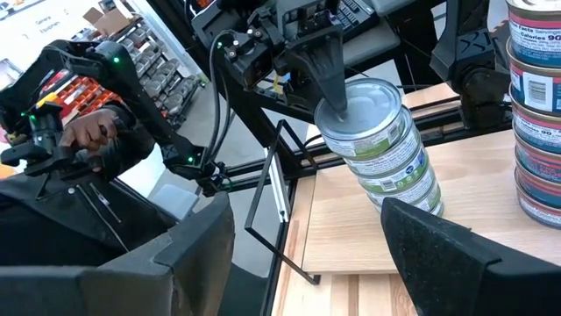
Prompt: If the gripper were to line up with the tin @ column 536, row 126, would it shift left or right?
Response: Right

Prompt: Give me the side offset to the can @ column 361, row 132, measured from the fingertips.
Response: 60mm to the right

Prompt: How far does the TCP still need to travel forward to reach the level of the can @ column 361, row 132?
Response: Approximately 158mm

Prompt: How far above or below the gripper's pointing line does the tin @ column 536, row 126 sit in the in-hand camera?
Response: 6mm up

